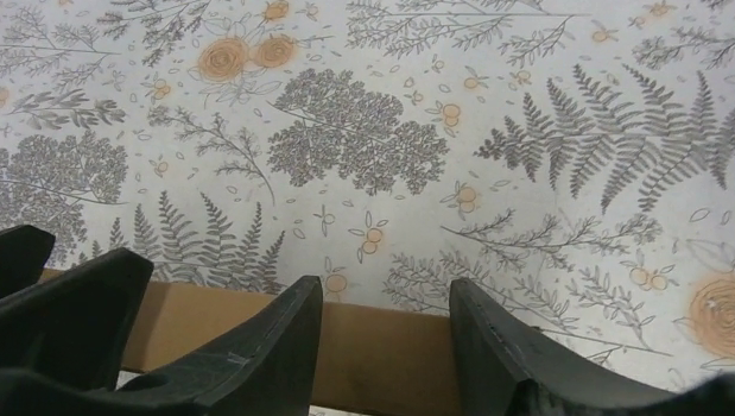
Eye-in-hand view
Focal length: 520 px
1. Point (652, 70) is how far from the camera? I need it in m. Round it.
Estimated at 0.31 meters.
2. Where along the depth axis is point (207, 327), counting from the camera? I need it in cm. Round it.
Close to 16 centimeters.
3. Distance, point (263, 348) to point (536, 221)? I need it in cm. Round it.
About 23 centimeters apart.
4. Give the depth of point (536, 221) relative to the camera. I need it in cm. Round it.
Its depth is about 29 centimeters.
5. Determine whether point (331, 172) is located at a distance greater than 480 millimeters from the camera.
no
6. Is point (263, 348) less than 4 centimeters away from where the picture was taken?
no
